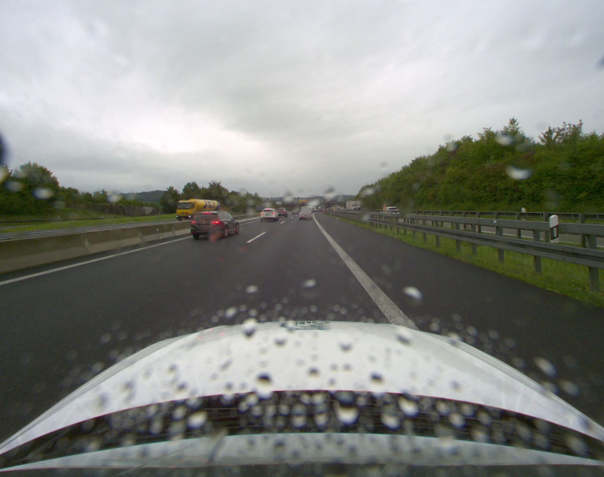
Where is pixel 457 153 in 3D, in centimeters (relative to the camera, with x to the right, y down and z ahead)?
(2943, -1593, 5609)

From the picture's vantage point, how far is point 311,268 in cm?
776

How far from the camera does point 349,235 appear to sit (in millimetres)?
16963

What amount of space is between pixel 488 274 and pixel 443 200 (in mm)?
43862

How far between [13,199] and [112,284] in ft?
215

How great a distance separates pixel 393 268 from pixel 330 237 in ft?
27.8

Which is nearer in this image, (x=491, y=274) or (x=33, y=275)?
(x=491, y=274)

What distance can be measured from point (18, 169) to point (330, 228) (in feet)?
225

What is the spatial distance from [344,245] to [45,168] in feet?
249

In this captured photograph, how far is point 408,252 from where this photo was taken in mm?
10233

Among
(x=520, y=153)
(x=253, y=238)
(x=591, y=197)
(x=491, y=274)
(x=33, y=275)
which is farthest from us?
(x=520, y=153)

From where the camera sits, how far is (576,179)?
24.8 metres

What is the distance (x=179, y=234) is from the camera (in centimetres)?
1824

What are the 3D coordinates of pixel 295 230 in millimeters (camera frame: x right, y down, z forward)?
(-497, -615, 21446)

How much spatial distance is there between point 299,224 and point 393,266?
2290cm

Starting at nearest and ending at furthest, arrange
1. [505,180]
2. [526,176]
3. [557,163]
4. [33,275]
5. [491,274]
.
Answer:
1. [491,274]
2. [33,275]
3. [557,163]
4. [526,176]
5. [505,180]

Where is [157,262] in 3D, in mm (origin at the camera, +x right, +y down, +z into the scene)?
(-4281, 672, 9074)

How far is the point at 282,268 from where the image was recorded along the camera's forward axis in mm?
7899

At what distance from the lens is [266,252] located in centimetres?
1082

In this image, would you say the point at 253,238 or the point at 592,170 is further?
the point at 592,170

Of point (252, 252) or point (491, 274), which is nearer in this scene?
point (491, 274)

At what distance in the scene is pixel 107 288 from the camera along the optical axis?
612 centimetres

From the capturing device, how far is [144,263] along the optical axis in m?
8.98
